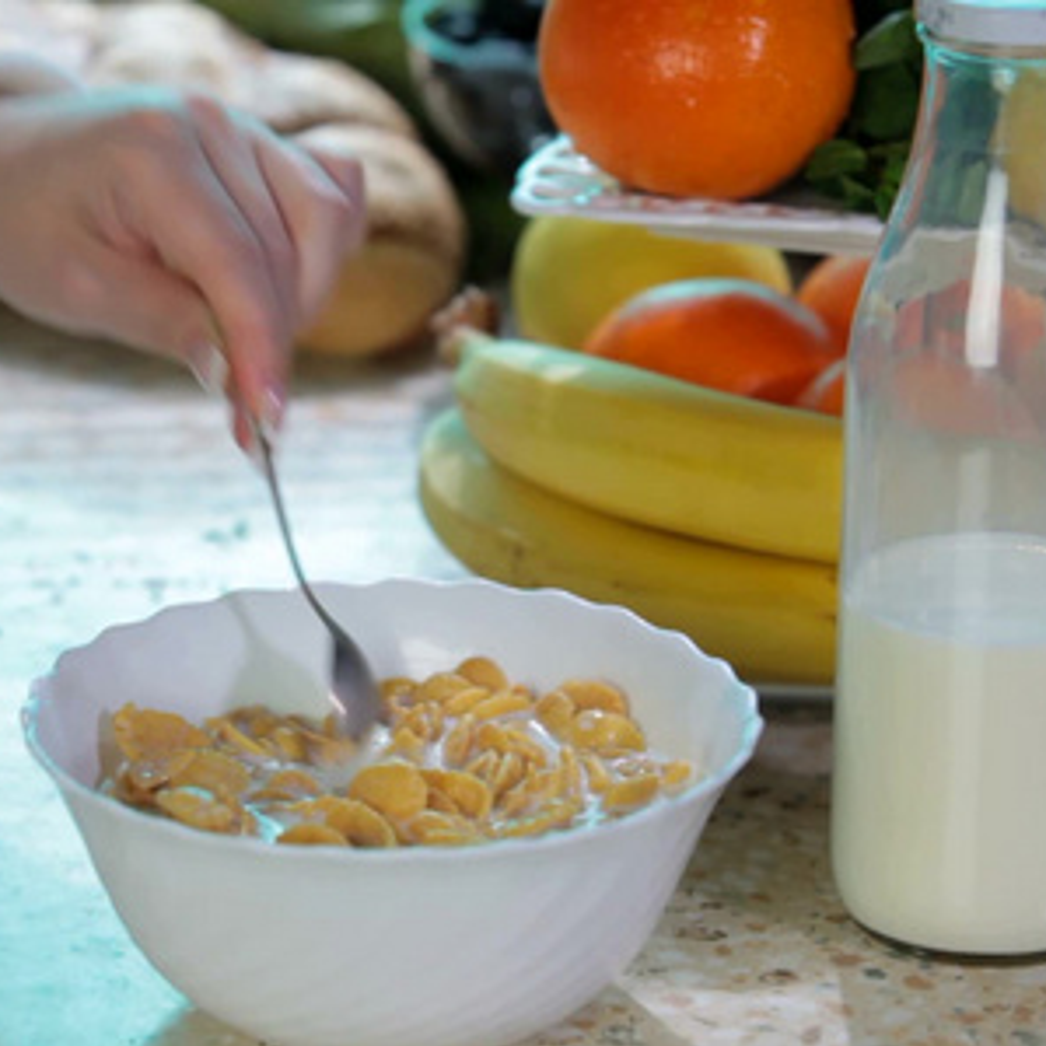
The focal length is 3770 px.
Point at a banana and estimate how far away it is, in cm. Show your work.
Position in the image: (627, 564)
Edge pixels: (421, 481), (830, 645)
Apparent size = √((830 - 421)² + (645 - 481)²) = 441 px
Actual size ≈ 13.7 cm
Distance from the camera = focal length · actual size / apparent size = 3770 · 13.7 / 441 = 117.1 cm
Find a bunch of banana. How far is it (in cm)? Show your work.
Position in the image: (641, 498)
Edge pixels: (439, 418), (834, 582)
Apparent size = √((834 - 439)² + (582 - 418)²) = 428 px
Actual size ≈ 13.2 cm
Distance from the camera = focal length · actual size / apparent size = 3770 · 13.2 / 428 = 116.3 cm
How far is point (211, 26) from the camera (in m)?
1.625
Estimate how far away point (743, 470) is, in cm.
113.8
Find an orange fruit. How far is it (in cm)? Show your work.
Position in the image: (718, 337)
Edge pixels: (596, 327), (830, 351)
Apparent size = √((830 - 596)² + (351 - 327)²) = 235 px
Actual size ≈ 7.7 cm
Distance from the camera = focal length · actual size / apparent size = 3770 · 7.7 / 235 = 123.5 cm
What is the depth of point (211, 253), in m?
1.053
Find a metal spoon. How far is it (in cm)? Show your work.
Position in the image: (341, 641)
Edge pixels: (253, 421), (365, 736)
Apparent size = √((365 - 253)² + (736 - 421)²) = 334 px
Actual size ≈ 9.2 cm
Distance from the camera = focal length · actual size / apparent size = 3770 · 9.2 / 334 = 103.8 cm
